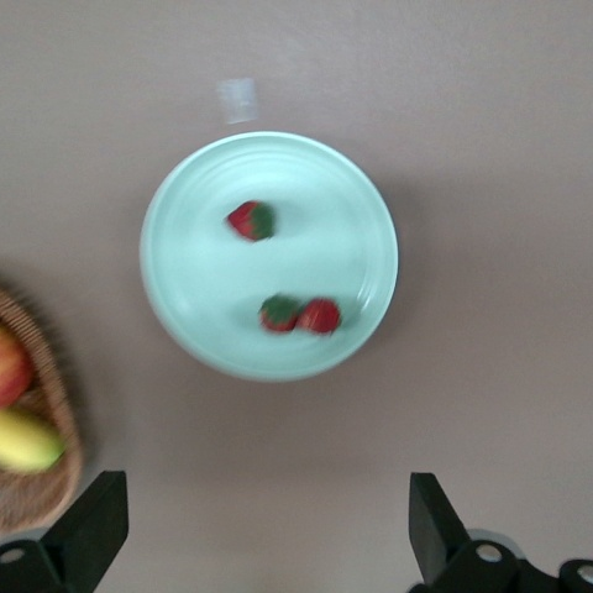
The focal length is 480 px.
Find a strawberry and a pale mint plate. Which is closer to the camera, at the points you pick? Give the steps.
Strawberry: at (251, 219), depth ~ 35.7 cm
Pale mint plate: at (210, 278), depth ~ 39.6 cm
Comparison: 35.7 < 39.6
Closer: strawberry
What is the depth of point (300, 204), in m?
0.374
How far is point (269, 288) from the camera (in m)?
0.398
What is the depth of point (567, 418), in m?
0.437
